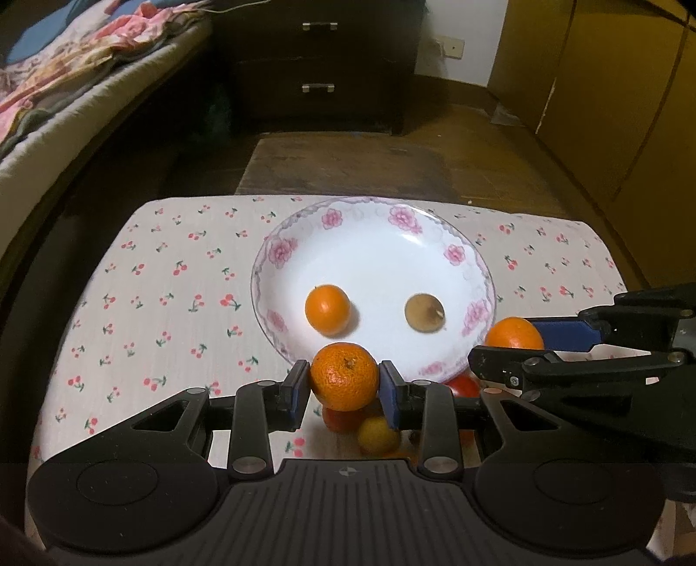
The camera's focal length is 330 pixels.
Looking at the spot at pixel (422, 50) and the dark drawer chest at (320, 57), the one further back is the spot at pixel (422, 50).
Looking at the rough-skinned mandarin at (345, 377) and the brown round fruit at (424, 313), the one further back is the brown round fruit.
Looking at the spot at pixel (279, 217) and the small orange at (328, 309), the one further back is the spot at pixel (279, 217).
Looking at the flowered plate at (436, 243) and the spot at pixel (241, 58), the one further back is the spot at pixel (241, 58).
